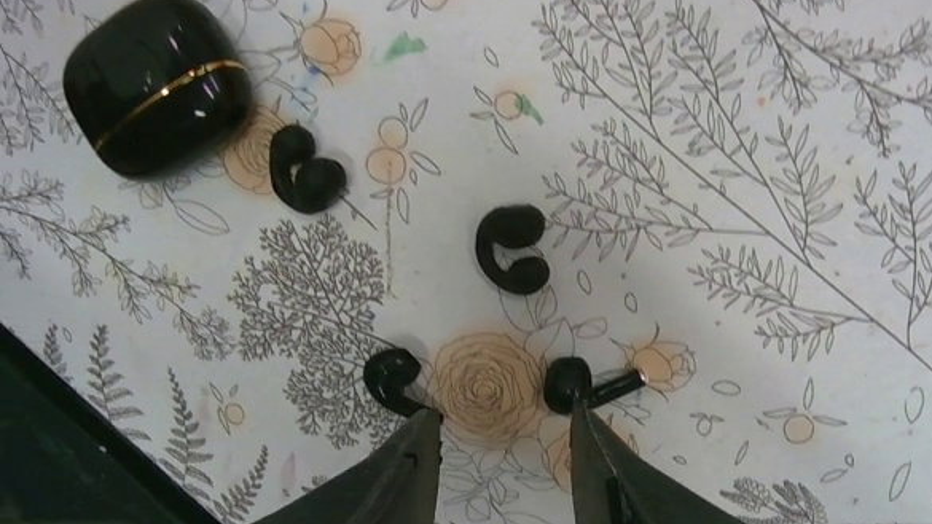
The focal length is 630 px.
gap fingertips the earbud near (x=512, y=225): 64 mm
